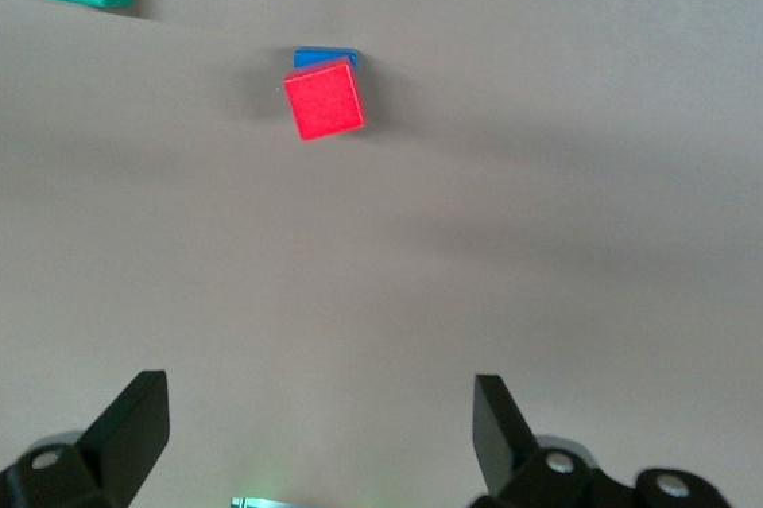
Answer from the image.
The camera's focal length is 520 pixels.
Distance from the claw tips to the blue block @ (305,54) is estimated at three hundred thirteen millimetres.
Aiming the tool tip at the red block @ (322,88) without moving forward requires fifteen millimetres left and one hundred fourteen millimetres up.
Only counting the approach direction, the red block @ (322,88) is forward of the fingertip plane by two hundred thirty-eight millimetres.
